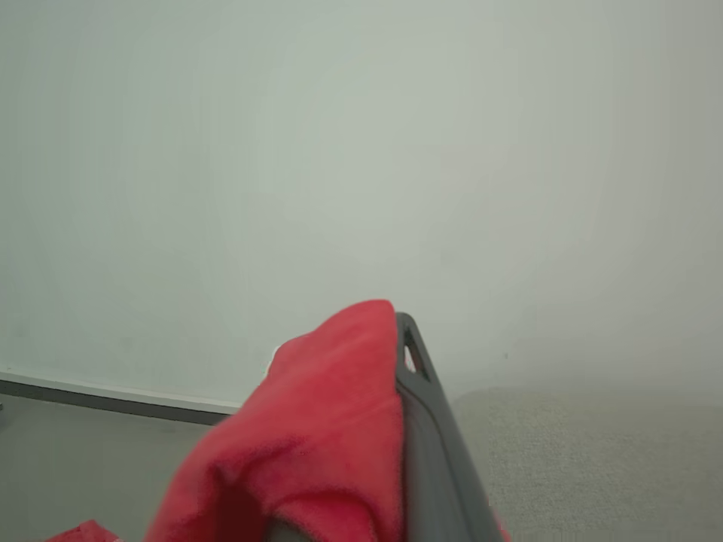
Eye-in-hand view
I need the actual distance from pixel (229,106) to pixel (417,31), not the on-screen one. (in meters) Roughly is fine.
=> 0.31 m
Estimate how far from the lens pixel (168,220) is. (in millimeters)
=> 690 mm
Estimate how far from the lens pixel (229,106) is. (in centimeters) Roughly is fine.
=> 61 cm
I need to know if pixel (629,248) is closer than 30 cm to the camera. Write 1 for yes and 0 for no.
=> 0
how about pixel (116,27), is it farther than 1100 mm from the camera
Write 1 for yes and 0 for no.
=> 0
